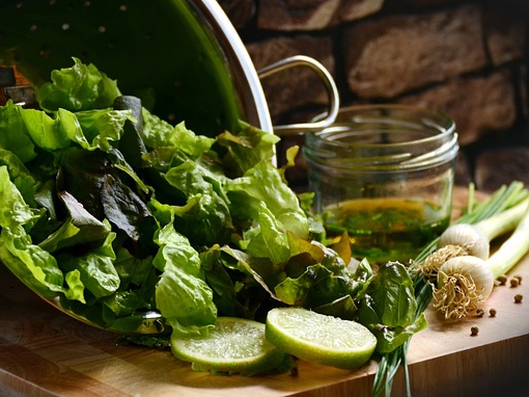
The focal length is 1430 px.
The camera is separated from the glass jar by 80.9 cm.
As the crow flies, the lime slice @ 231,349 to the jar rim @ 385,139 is 25.0 cm.
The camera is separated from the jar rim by 86.6 cm.
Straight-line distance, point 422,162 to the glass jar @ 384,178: 2.3 cm.
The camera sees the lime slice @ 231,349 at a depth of 66.2 cm.
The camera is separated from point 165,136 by 74.9 cm.
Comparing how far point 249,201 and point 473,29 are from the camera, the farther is point 473,29.
